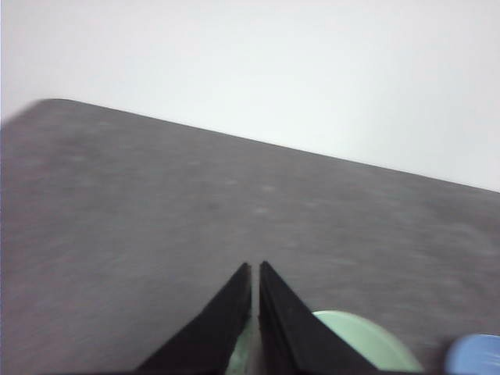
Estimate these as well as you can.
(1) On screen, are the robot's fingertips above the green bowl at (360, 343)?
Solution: yes
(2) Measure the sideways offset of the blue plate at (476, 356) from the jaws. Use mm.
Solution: right by 250 mm
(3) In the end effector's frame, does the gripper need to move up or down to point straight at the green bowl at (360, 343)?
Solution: down
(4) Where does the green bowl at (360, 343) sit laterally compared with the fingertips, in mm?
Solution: right by 97 mm
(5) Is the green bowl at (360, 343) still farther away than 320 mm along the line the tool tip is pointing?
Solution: no
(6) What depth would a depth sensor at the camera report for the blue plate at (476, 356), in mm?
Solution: approximately 403 mm
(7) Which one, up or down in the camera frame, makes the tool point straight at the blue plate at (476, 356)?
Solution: down
